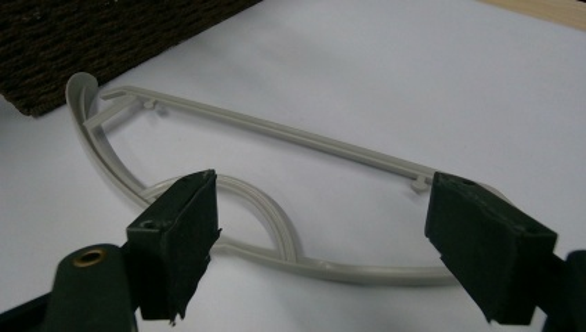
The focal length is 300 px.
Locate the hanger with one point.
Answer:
[277,130]

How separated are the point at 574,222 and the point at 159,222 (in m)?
0.222

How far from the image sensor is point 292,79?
0.282 meters

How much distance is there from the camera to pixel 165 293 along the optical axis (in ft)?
0.224

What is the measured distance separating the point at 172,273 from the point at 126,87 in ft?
0.905

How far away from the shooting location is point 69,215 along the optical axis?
0.726 ft

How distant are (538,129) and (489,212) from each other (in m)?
0.197

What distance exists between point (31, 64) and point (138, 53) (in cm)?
9.2

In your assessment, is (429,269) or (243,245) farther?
(243,245)

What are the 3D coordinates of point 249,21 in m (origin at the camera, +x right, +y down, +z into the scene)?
(-0.051, -0.172, 0.356)

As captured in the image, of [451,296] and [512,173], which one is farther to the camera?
[512,173]

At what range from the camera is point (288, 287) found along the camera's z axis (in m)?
0.173

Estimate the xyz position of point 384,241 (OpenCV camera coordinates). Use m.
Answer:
(0.056, 0.046, 0.182)

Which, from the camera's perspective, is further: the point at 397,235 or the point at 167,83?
the point at 167,83

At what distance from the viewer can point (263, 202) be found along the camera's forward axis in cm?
20.6

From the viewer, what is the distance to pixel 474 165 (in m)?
0.204

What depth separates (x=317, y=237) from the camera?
0.189m

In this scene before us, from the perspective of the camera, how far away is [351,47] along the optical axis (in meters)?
0.301
